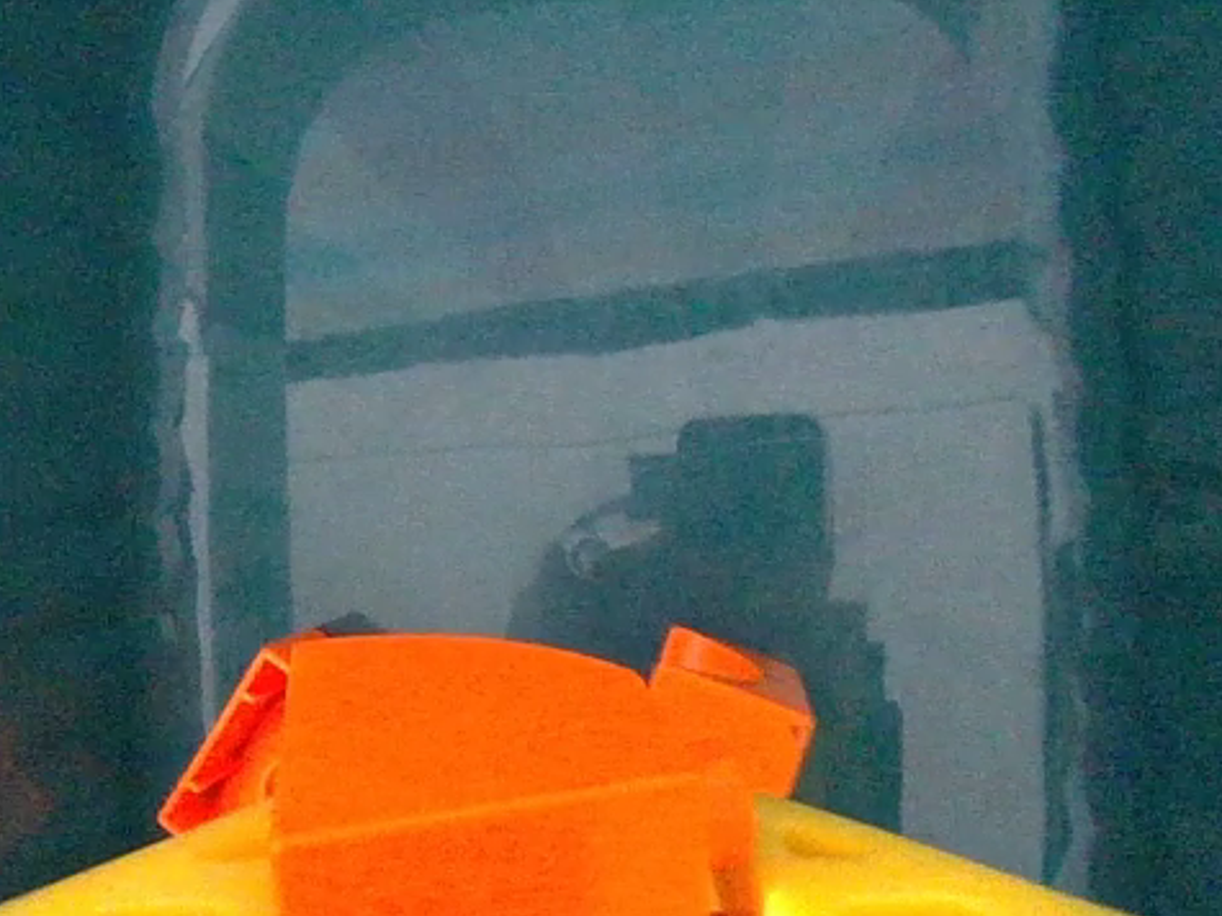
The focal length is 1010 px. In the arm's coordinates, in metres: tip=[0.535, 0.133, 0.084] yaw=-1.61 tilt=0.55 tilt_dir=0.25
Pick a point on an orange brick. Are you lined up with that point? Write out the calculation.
Orange brick: at (477, 850)
Going straight down, the gripper lands at: (531, 847)
Offset right in the image ≈ 0.002 m
Offset up in the image ≈ 0.008 m
Image right, in the arm's axes = (cos(yaw), sin(yaw)) = (cos(-1.61), sin(-1.61)) = (-0.039, -0.999)
Image up, in the arm's axes = (-sin(yaw), cos(yaw)) = (0.999, -0.039)
Move = offset right × image right + offset up × image up = 0.002 × (-0.039, -0.999) + 0.008 × (0.999, -0.039) = (0.008, -0.002) m
New position = tip + move = (0.535, 0.133) + (0.008, -0.002) = (0.543, 0.131) m
Distance to move = √(0.008² + (-0.002)²) = 0.008 m
Lined up (within 0.02 m)? 0.008 < 0.02, so yes
